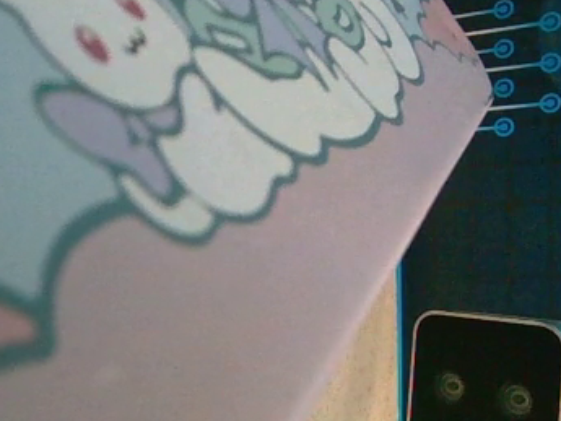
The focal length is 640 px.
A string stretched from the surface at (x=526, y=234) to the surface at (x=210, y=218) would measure 0.62 m.
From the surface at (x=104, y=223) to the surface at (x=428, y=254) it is 0.64 m.
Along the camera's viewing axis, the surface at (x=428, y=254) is 0.68 m out.
